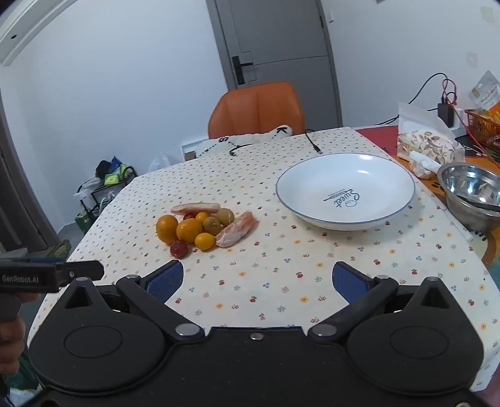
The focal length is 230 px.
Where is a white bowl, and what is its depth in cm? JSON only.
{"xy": [347, 191], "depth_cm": 35.5}
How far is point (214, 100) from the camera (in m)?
1.71
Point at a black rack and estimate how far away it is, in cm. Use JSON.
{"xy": [92, 212], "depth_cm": 193.0}
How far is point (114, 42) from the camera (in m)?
1.31
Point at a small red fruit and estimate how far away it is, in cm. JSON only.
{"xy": [179, 249], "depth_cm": 30.7}
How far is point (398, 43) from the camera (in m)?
0.76
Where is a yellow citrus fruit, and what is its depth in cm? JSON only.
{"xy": [190, 228], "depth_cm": 32.0}
